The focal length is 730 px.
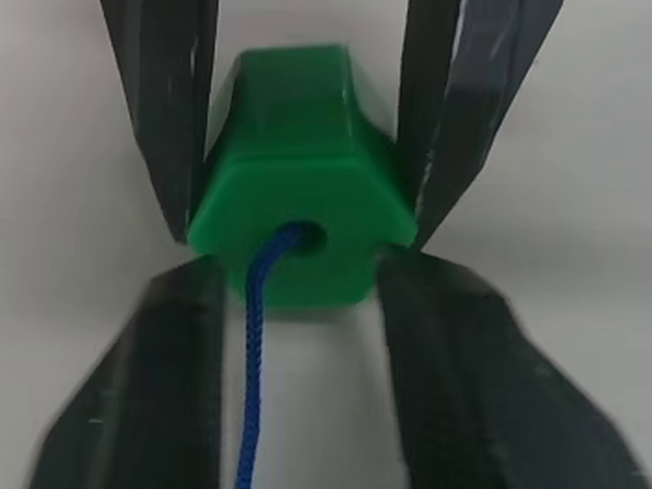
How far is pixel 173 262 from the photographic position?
11.0 cm

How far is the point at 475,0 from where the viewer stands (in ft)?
0.277

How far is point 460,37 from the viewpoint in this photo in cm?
8.6

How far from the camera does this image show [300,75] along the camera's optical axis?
0.333ft

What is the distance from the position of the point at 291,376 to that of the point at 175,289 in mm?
31

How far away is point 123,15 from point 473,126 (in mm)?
45

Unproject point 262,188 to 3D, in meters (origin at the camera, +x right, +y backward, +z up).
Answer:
(-0.008, -0.091, 0.007)

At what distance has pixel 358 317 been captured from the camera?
4.35 inches

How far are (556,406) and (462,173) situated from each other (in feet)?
0.113

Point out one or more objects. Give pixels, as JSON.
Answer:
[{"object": "dark blue lace", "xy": [250, 439]}]

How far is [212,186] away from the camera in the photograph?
9.2 cm

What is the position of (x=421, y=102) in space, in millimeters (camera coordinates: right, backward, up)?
(12, -95, 18)

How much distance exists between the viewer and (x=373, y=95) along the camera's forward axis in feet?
0.358

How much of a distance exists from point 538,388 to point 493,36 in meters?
0.041

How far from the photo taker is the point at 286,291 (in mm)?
102
